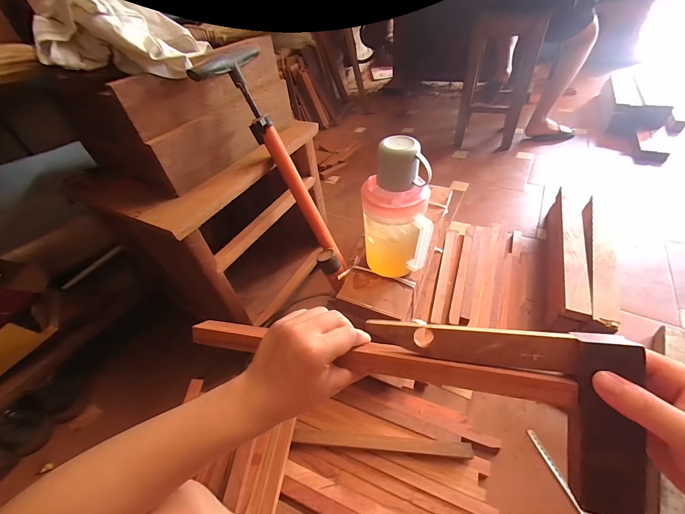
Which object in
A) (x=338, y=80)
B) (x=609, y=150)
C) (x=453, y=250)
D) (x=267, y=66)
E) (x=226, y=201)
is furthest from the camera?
(x=338, y=80)

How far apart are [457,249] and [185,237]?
838mm

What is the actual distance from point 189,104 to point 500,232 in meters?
1.037

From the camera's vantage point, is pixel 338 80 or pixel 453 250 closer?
pixel 453 250

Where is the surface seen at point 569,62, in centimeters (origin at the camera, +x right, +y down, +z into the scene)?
(110.9, -95.1, 144.3)

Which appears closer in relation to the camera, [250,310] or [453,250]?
[250,310]

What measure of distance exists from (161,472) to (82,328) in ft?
2.614

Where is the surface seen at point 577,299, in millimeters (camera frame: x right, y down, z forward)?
(583, 105, 733)

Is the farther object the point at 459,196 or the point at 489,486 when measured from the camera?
the point at 459,196

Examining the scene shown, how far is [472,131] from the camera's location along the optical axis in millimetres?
1779

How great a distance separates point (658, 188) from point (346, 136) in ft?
5.173

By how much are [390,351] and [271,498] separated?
0.518 meters

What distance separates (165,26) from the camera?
51.8 centimetres

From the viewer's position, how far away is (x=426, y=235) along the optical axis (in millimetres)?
562

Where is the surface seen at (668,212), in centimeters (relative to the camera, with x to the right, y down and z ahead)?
(128.5, -17.6, 116.5)

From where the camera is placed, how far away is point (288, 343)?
26.2 cm

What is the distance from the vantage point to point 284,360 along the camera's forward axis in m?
0.260

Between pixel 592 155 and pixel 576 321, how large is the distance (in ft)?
4.332

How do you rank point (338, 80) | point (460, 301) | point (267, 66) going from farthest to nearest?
1. point (338, 80)
2. point (460, 301)
3. point (267, 66)

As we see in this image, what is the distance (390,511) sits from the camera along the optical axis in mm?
584

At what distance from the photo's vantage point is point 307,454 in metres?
0.652

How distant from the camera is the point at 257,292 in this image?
93.1cm

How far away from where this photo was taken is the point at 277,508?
582mm
